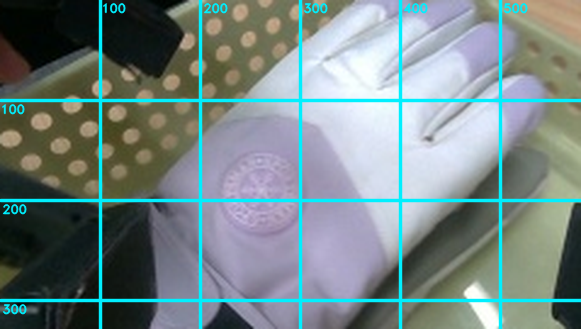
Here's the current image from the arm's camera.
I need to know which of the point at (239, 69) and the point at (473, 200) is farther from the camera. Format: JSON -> {"value": "point at (239, 69)"}
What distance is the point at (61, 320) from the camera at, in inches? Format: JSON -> {"value_in": 2.1}
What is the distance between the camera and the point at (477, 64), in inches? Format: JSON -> {"value_in": 8.5}
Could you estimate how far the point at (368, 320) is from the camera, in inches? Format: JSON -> {"value_in": 7.6}
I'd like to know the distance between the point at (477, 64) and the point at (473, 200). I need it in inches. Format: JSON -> {"value_in": 2.2}
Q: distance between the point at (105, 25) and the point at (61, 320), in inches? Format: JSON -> {"value_in": 6.3}
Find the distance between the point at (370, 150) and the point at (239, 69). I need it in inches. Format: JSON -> {"value_in": 4.6}
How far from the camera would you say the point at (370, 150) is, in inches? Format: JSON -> {"value_in": 7.6}
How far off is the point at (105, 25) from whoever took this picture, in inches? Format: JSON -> {"value_in": 7.7}
